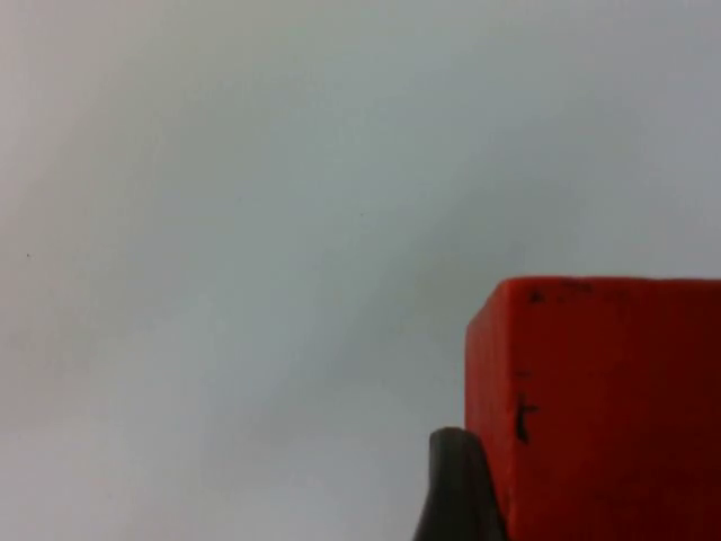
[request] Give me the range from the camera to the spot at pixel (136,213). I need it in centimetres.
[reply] Looks like 33.5 centimetres.
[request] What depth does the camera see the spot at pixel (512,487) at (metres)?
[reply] Somewhere near 0.086 metres.
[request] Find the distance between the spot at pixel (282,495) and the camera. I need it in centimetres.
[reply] Maybe 28.6 centimetres.
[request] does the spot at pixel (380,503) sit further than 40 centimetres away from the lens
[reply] Nope.
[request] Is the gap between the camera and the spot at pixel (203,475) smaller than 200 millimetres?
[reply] Nope.
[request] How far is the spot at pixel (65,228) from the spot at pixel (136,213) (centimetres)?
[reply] roughly 3.4 centimetres
